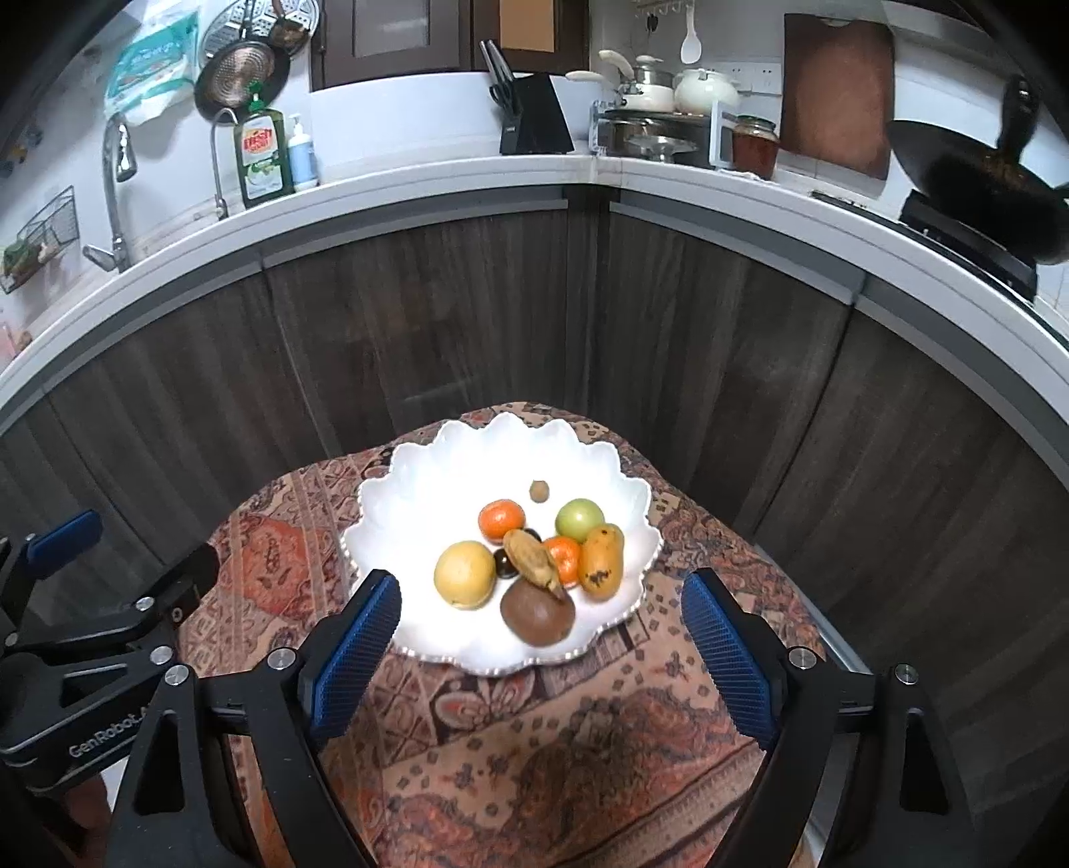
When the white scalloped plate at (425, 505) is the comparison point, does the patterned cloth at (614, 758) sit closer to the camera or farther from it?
closer

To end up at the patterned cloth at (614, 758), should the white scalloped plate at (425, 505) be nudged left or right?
right

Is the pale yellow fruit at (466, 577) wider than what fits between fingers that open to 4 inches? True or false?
false

